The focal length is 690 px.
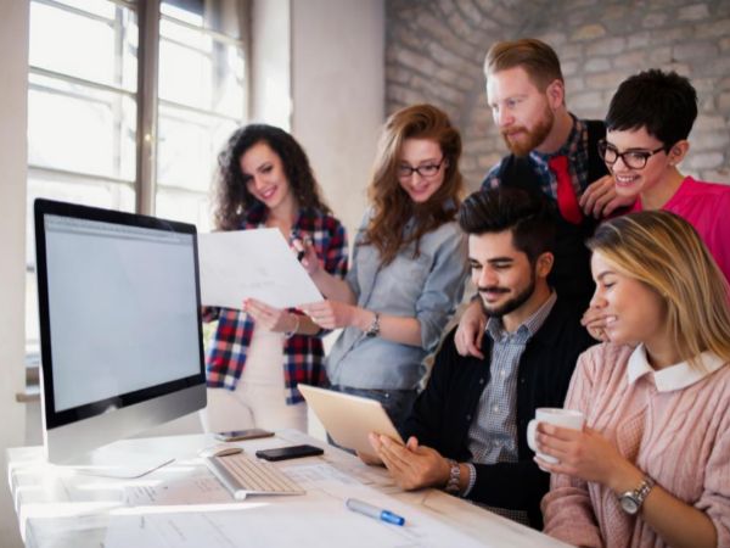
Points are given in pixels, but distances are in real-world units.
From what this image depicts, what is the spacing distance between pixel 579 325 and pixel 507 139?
23.8 inches

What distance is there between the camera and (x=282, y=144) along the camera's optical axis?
2.25m

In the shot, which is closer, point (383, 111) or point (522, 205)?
point (522, 205)

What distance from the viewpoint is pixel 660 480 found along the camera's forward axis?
1130 mm

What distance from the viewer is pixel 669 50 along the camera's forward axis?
3575 millimetres

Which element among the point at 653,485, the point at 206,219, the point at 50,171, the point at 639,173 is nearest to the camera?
the point at 653,485

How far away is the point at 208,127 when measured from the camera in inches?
130

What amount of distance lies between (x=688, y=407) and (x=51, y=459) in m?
1.01

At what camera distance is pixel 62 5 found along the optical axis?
2.71m

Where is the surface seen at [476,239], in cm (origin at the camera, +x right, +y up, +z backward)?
(27, 8, -164)

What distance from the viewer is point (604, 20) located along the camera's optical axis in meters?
3.78

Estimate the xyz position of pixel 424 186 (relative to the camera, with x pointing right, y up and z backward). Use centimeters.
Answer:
(17, 25, -198)

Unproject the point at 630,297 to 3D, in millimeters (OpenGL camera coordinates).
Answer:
(462, -41, -1196)

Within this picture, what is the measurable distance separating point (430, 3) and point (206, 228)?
67.9 inches

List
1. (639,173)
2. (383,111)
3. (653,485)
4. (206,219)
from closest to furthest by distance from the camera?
(653,485), (639,173), (206,219), (383,111)

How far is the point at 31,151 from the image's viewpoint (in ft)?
8.52

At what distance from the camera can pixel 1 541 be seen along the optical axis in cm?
217

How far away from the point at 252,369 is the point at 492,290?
0.83m

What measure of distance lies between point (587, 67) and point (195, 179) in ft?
7.29

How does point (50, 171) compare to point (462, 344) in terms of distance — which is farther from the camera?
point (50, 171)

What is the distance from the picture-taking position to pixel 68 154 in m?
2.73

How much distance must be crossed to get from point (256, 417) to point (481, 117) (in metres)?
2.68
